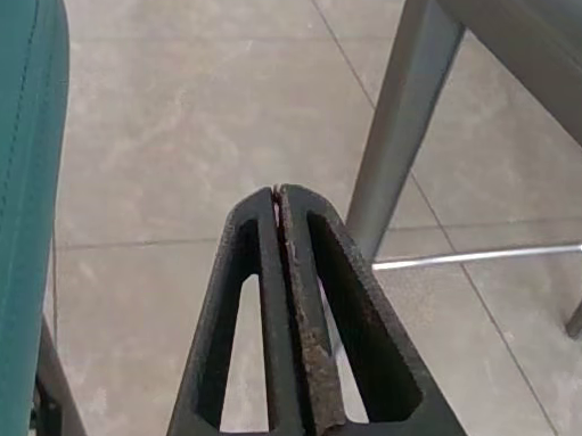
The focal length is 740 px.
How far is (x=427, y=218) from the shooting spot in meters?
1.257

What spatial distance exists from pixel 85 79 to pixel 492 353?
34.77 inches

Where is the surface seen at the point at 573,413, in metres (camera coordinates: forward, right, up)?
(1.003, 0.373, -0.260)

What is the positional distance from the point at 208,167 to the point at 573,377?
647 millimetres

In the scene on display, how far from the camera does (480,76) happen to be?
166.0 cm

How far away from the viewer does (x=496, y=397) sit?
998 millimetres

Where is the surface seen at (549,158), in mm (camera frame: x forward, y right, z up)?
(1462, 494, 113)

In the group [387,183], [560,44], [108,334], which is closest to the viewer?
[560,44]

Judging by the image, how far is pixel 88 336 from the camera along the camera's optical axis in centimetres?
94.6

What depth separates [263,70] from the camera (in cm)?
152.3

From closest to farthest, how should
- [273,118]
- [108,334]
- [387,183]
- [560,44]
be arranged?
[560,44], [387,183], [108,334], [273,118]

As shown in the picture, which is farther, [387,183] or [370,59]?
[370,59]

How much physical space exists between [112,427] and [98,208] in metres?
0.392

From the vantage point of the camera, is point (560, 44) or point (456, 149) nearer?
point (560, 44)

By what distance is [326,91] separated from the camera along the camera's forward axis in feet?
4.936

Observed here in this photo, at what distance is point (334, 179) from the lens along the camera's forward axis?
50.89 inches

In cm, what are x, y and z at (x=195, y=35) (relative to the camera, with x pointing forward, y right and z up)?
(157.8, -20.7, 39.3)

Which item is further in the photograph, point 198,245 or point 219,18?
point 219,18

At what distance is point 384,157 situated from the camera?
28.88 inches

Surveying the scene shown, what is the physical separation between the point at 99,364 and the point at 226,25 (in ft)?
3.107

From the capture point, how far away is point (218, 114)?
1376mm

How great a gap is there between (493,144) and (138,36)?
756 mm

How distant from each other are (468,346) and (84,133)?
2.373 feet
